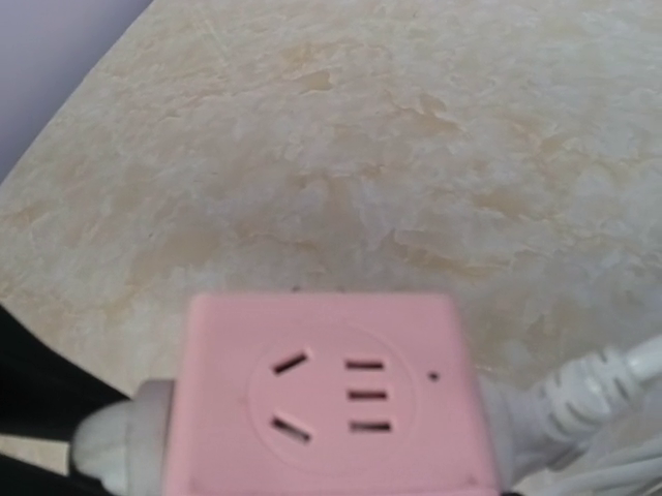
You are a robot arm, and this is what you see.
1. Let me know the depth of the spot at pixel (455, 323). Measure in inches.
4.3 inches.
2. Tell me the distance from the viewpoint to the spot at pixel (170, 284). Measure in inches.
15.1 inches.
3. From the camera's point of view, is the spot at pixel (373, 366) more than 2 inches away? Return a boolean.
True
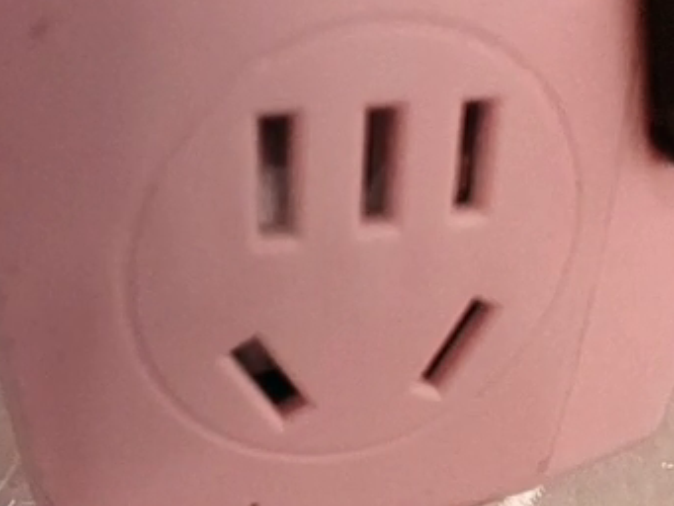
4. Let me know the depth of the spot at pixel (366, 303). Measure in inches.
1.8 inches.
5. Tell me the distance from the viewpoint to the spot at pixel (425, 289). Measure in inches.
1.8 inches.
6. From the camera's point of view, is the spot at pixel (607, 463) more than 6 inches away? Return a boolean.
True
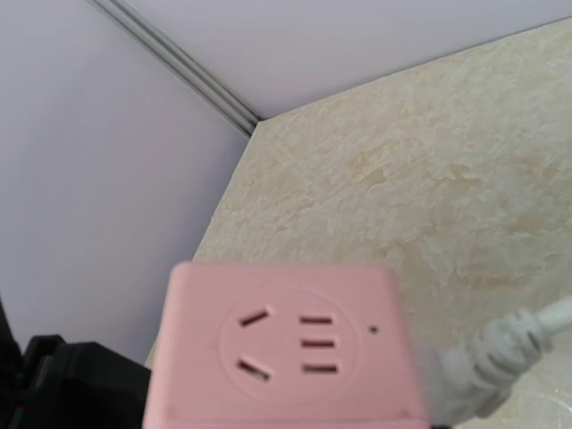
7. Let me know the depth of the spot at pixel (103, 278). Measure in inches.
27.0 inches.
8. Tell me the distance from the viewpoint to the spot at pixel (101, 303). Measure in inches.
26.7 inches.
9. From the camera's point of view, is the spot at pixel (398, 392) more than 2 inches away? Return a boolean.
True
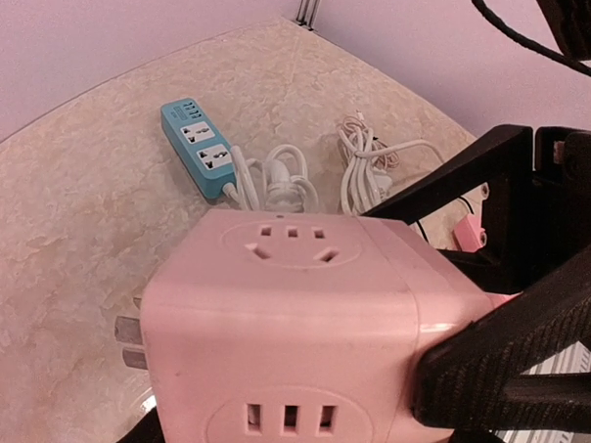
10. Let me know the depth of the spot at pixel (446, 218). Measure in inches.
18.1 inches.
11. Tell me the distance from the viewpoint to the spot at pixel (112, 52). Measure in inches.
17.5 inches.
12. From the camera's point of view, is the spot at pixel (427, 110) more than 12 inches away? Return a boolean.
True
